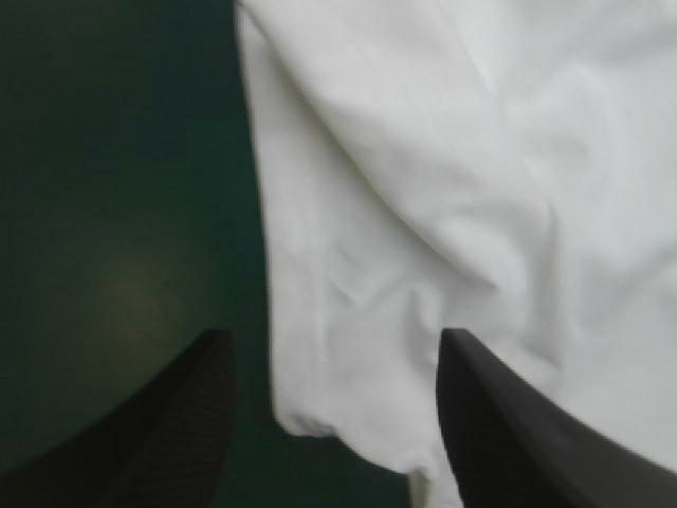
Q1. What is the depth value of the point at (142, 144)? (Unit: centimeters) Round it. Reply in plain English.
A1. Somewhere near 21cm.

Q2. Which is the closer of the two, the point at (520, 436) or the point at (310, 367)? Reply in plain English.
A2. The point at (520, 436) is closest.

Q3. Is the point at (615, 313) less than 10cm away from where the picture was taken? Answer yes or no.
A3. no

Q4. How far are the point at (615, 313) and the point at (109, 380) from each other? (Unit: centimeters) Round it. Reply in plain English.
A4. Roughly 21cm in a straight line.

